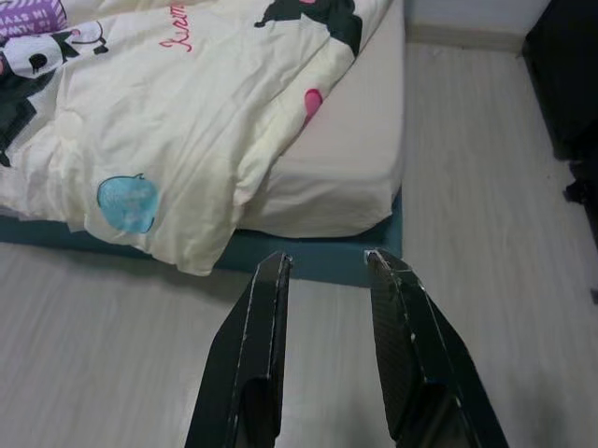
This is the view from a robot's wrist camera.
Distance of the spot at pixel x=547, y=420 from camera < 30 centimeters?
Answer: no
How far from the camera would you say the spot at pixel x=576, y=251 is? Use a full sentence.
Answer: As far as I can tell, the spot at pixel x=576, y=251 is 90.6 centimeters from the camera.
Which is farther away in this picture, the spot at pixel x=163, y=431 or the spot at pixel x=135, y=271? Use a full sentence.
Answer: In this photo, of the spot at pixel x=163, y=431 and the spot at pixel x=135, y=271, the more distant one is the spot at pixel x=135, y=271.
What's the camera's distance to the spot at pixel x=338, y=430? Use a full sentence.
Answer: In camera coordinates, the spot at pixel x=338, y=430 has a depth of 67.9 centimeters.
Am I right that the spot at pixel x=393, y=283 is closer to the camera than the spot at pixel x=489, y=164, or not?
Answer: yes
